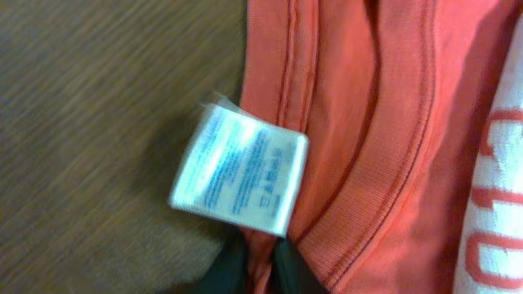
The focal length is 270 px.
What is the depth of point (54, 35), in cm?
9.8
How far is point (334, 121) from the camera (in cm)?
9.5
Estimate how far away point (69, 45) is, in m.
0.098
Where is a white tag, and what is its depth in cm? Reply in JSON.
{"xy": [239, 179], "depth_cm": 7.9}
